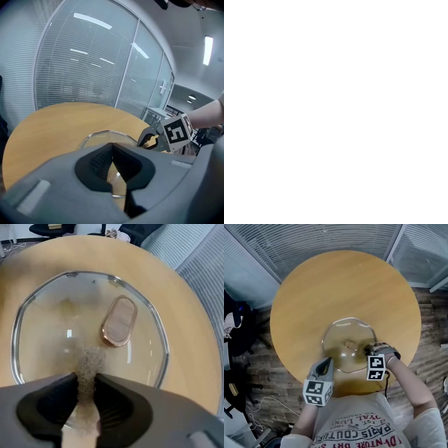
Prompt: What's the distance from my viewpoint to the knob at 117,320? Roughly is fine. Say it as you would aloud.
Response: twelve centimetres

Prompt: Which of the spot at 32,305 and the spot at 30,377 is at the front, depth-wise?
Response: the spot at 30,377

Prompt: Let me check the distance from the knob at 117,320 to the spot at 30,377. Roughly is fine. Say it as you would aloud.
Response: fifteen centimetres

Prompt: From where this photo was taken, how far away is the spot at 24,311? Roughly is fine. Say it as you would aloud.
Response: thirteen centimetres

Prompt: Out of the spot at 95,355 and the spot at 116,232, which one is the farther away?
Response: the spot at 116,232

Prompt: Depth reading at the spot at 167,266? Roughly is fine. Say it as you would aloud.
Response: forty-seven centimetres

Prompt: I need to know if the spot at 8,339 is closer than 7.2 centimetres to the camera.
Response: no

